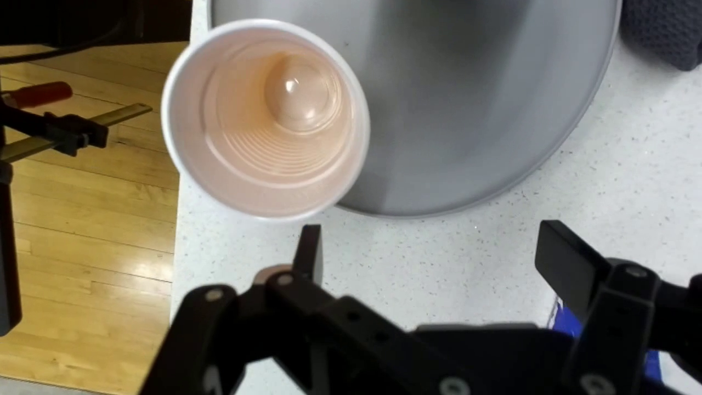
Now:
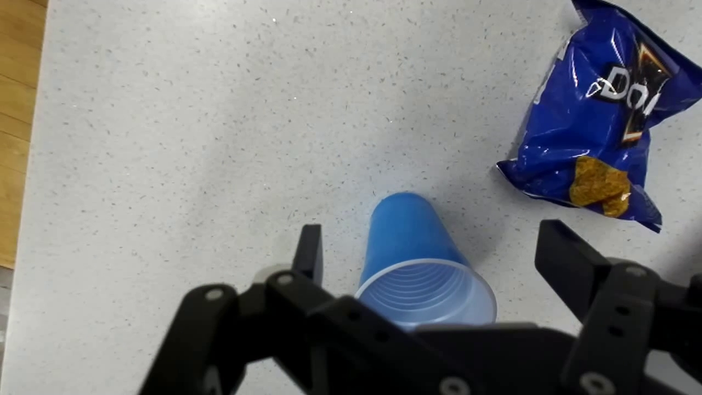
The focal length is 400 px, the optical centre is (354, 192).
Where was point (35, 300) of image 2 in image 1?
out of view
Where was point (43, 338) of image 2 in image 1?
out of view
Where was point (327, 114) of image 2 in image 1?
hidden
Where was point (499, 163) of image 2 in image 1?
hidden
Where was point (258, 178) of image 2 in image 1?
out of view
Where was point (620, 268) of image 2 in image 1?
on the gripper
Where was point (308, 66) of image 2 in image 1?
hidden
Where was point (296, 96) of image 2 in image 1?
hidden
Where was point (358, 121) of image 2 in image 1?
hidden
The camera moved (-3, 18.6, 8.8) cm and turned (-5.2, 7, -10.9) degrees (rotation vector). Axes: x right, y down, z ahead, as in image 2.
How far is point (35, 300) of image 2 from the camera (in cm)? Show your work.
In image 1: out of view, so can't triangulate
Estimated depth ≈ 39.1 cm
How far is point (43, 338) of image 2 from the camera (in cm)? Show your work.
In image 1: out of view, so can't triangulate
Estimated depth ≈ 41.5 cm
